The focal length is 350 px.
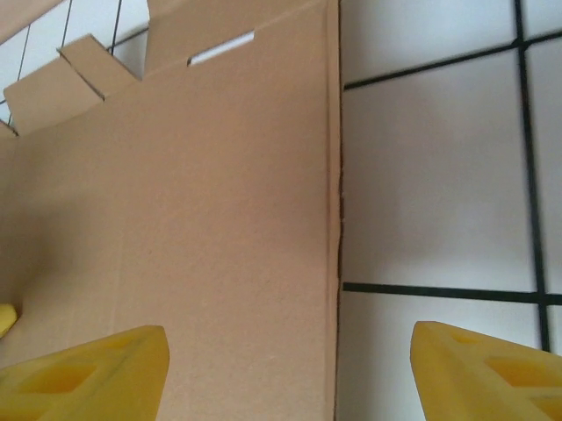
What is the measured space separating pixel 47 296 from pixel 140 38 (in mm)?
234

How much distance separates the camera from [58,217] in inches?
12.12

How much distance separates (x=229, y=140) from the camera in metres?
0.21

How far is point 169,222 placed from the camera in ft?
0.75

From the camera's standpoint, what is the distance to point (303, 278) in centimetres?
17.0

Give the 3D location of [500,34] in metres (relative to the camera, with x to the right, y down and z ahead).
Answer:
(0.092, -0.075, 0.143)

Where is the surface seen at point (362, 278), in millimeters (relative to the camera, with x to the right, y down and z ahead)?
(36, 29, 155)

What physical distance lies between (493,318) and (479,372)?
76 mm

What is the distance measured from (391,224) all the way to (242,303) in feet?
0.29

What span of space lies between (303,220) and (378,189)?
0.04m

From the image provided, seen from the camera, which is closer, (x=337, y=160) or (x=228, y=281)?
(x=337, y=160)

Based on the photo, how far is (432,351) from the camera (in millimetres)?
81

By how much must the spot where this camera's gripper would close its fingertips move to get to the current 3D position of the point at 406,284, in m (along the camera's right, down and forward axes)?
(0.050, -0.005, 0.052)

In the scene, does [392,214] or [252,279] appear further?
[252,279]

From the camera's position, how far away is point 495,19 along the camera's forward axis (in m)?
0.14

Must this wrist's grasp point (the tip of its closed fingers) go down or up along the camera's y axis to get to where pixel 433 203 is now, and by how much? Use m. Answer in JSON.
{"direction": "up", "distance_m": 0.039}

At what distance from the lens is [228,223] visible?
0.20m

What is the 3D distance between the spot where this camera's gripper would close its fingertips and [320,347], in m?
0.07

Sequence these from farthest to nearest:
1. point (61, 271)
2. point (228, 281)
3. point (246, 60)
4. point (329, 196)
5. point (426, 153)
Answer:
point (61, 271)
point (246, 60)
point (228, 281)
point (329, 196)
point (426, 153)

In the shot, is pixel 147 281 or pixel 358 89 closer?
pixel 358 89

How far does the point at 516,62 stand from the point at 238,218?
14.8 cm

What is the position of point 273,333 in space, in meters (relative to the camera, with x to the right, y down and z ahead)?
(-0.004, 0.060, 0.173)

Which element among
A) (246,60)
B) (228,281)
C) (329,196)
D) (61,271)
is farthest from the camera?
(61,271)

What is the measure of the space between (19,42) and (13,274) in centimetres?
30.7

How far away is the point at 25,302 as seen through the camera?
0.31 meters

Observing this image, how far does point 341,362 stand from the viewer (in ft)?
0.50

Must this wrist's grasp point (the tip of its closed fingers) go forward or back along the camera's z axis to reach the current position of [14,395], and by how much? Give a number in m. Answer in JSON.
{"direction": "back", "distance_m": 0.033}
